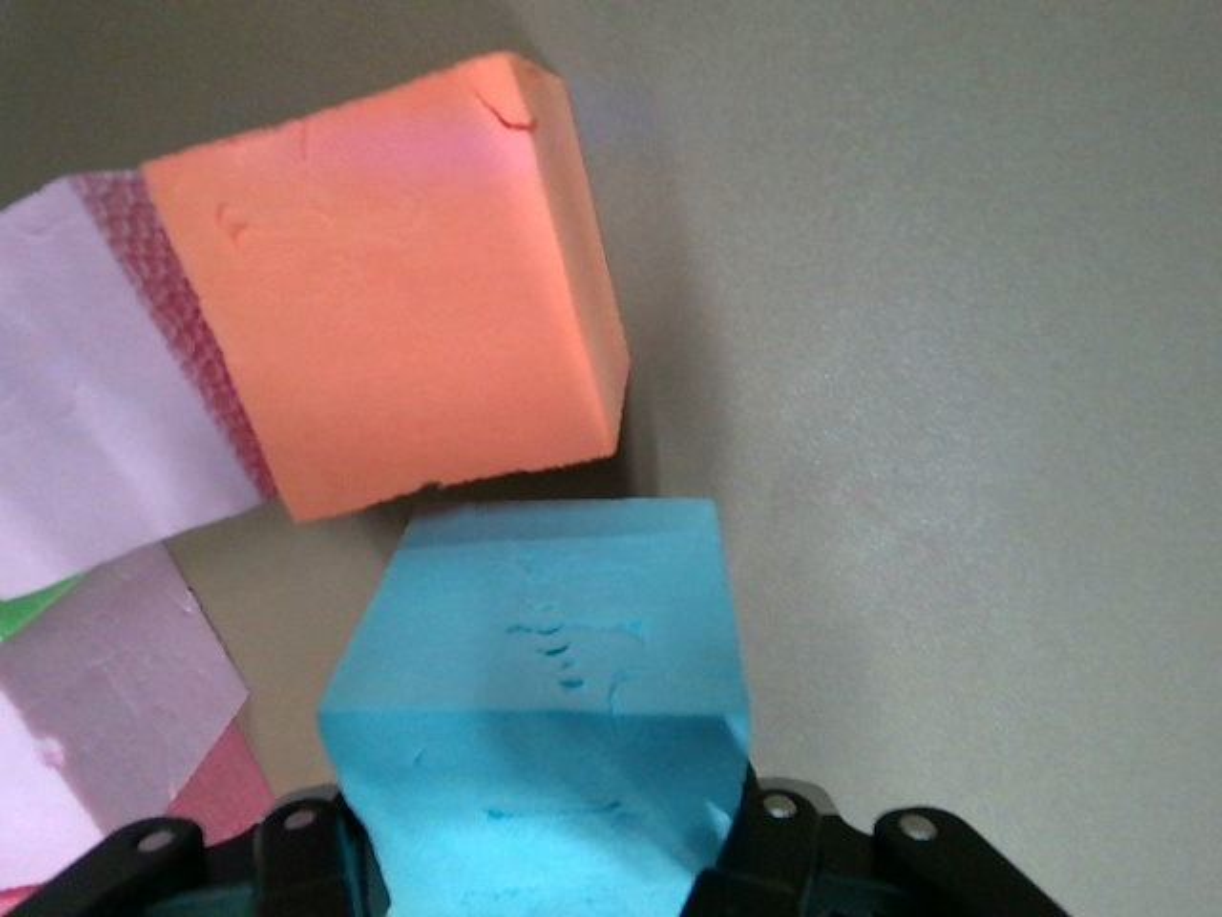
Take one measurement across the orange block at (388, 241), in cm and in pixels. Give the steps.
Actual size ≈ 5.7 cm
Endpoints: (346, 106), (463, 479)
Size in pixels = √((463 - 346)² + (479 - 106)²) = 391 px
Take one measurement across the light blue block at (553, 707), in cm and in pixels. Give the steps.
Actual size ≈ 5.9 cm
Endpoints: (321, 707), (747, 707)
Size in pixels = 747 - 321 = 426 px
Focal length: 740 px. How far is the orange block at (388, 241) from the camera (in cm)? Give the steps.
Distance from the camera = focal length · actual size / size in pixels = 740 · 5.7 / 391 = 10.8 cm
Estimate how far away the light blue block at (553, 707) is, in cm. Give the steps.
Distance from the camera = focal length · actual size / size in pixels = 740 · 5.9 / 426 = 10.2 cm
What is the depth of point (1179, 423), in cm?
17.2
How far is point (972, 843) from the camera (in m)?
0.103
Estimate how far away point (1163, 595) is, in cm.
19.0
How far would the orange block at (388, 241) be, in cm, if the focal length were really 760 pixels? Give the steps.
Distance from the camera = focal length · actual size / size in pixels = 760 · 5.7 / 391 = 11.1 cm
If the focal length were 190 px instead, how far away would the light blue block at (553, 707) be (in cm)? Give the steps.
Distance from the camera = focal length · actual size / size in pixels = 190 · 5.9 / 426 = 2.6 cm
